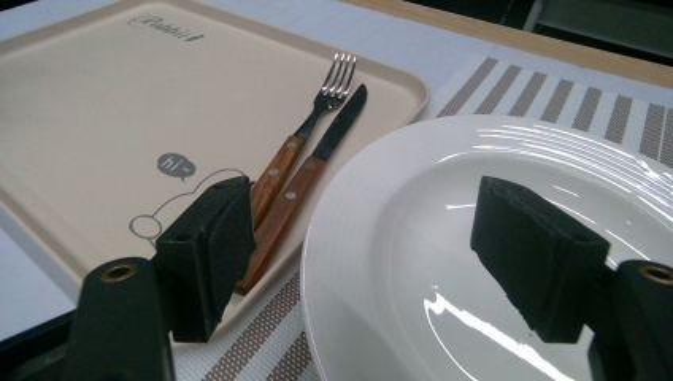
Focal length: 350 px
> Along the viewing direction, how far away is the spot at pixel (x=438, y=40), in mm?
About 358mm
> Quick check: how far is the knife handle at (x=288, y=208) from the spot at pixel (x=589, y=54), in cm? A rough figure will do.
About 38cm
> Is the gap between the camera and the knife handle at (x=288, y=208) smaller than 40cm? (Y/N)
Y
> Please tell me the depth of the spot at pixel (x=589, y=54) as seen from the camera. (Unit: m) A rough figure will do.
About 0.37m
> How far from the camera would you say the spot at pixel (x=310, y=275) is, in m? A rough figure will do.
About 0.14m
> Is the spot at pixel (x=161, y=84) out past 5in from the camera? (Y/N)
Y
